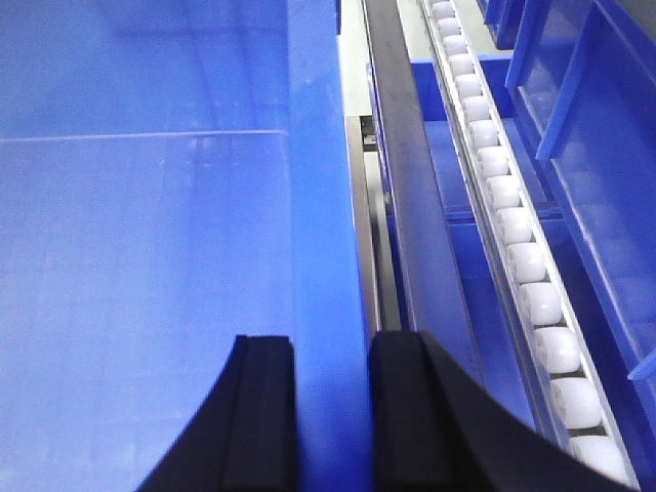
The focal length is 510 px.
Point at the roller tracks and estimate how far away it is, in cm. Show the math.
Position in the image: (518, 257)
Edges: (488, 258), (544, 237)
Size in pixels = √((544 - 488)² + (258 - 237)²) = 60 px
Actual size ≈ 4.6 cm
Depth = focal length × actual size / size in pixels = 510 × 4.6 / 60 = 39.1 cm
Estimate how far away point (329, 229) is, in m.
0.147
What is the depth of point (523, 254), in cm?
40.5
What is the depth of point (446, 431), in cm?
8.1
